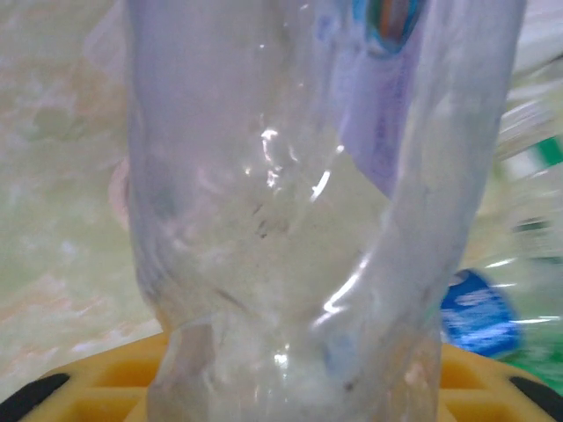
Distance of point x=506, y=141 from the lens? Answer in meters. 0.259 meters
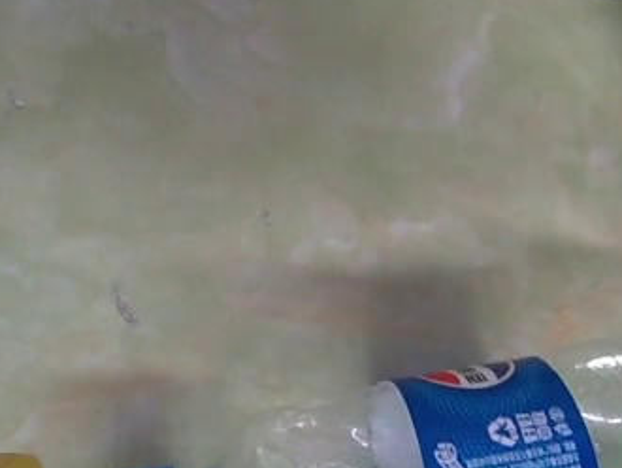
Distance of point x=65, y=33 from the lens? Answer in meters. 0.211 meters
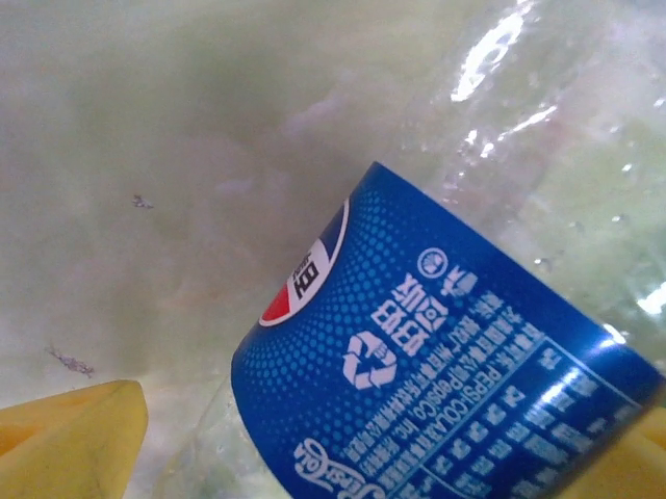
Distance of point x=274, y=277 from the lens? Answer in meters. 0.101 meters
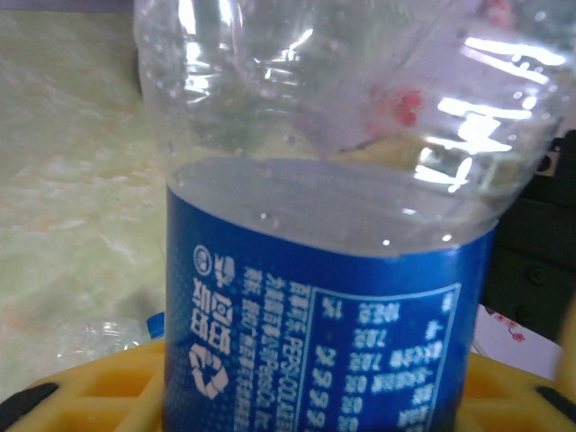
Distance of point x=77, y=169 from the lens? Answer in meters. 0.344 meters
